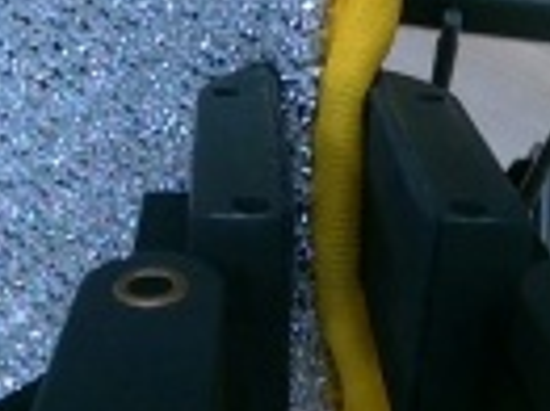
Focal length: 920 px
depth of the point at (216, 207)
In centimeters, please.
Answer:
approx. 7.8cm
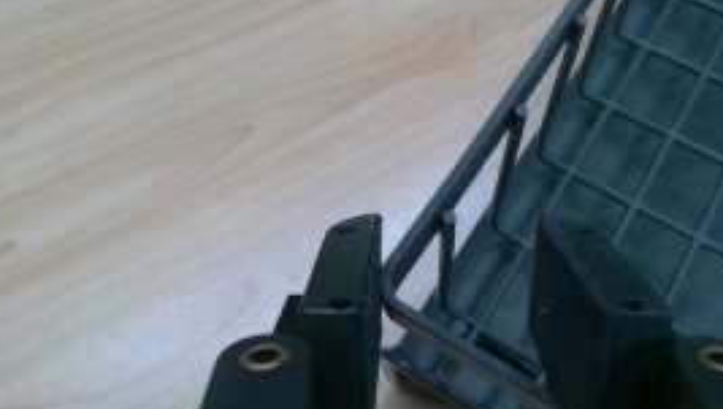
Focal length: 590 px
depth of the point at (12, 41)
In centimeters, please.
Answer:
approx. 27.4cm
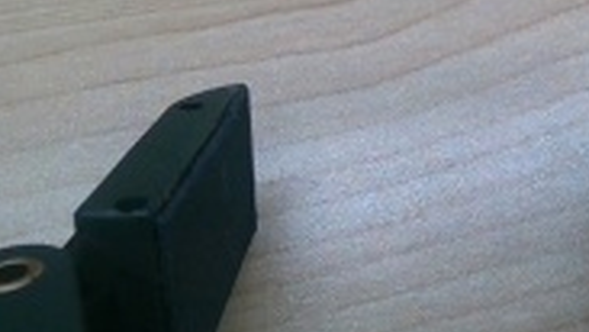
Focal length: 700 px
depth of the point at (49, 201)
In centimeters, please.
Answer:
approx. 11.8cm
